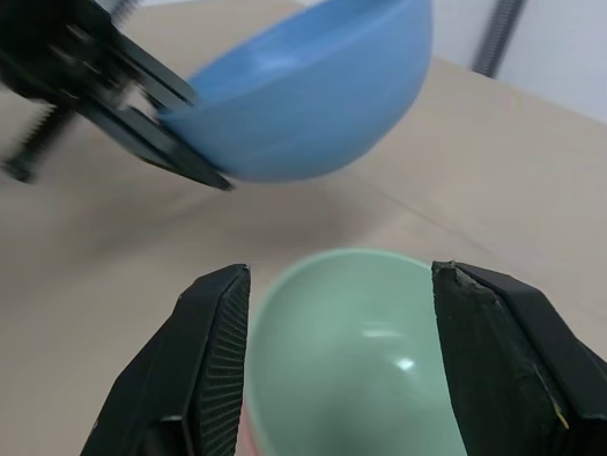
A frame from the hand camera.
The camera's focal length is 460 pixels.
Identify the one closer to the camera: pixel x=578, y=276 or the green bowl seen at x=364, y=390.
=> The green bowl seen at x=364, y=390
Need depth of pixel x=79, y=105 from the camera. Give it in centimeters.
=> Approx. 20.7 centimeters
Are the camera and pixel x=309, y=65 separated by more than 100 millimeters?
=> Yes
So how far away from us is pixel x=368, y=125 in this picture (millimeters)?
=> Approx. 208 millimeters
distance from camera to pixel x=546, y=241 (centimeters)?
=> Approx. 37.7 centimeters
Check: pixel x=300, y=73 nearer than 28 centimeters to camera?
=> Yes
